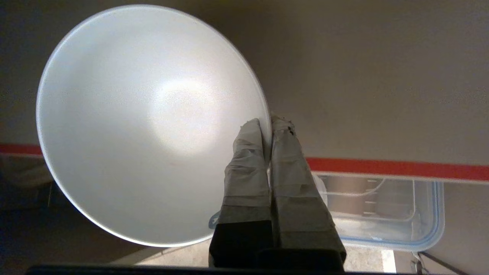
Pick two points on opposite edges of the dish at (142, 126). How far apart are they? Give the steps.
Physical span ≈ 11.7 cm
Edge pixels: (85, 216), (208, 25)
Span in the image = sqrt((208 - 85)^2 + (216 - 25)^2) = 227 px
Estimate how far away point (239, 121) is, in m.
0.146
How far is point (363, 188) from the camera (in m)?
0.339
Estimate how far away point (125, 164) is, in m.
0.154
